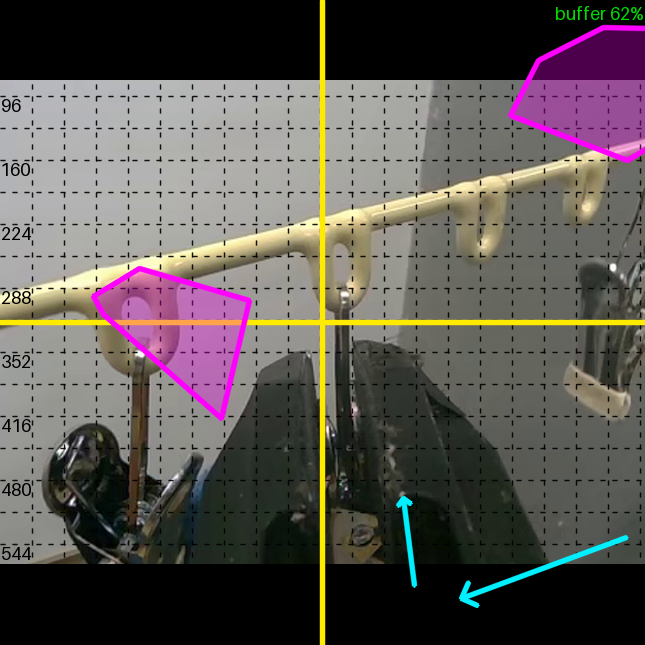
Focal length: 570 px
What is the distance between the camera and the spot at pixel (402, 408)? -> 0.078 metres
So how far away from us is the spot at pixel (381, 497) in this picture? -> 0.067 metres
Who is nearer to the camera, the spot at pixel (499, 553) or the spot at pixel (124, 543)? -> the spot at pixel (499, 553)
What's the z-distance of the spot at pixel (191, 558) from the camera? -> 0.063 metres
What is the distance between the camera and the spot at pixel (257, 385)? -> 0.093 metres
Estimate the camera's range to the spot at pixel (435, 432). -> 0.075 metres
